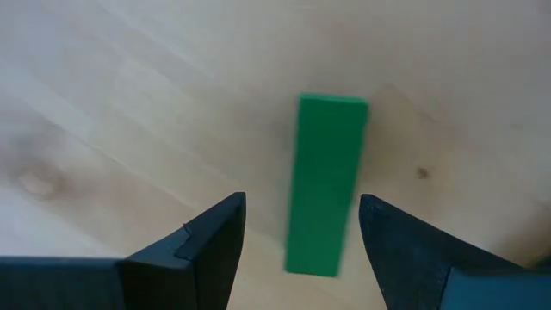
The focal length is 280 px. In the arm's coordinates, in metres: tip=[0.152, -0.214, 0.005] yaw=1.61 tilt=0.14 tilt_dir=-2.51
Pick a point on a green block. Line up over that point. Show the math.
Green block: at (326, 184)
Going straight down, the gripper lands at: (303, 189)
Gap right in the image ~ 0.010 m
Gap up in the image ~ 0.003 m
Image right, in the arm's axes = (cos(yaw), sin(yaw)) = (cos(1.61), sin(1.61)) = (-0.039, 0.999)
Image up, in the arm's axes = (-sin(yaw), cos(yaw)) = (-0.999, -0.039)
Move = gap right * image right + gap up * image up = 0.010 * (-0.039, 0.999) + 0.003 * (-0.999, -0.039) = (-0.003, 0.010) m
New position = tip + move = (0.152, -0.214) + (-0.003, 0.010) = (0.149, -0.204) m
Length of the move = sqrt((-0.003)**2 + 0.010**2) = 0.010 m
Lined up to begin with (within 0.02 m)? 0.010 < 0.02, so yes
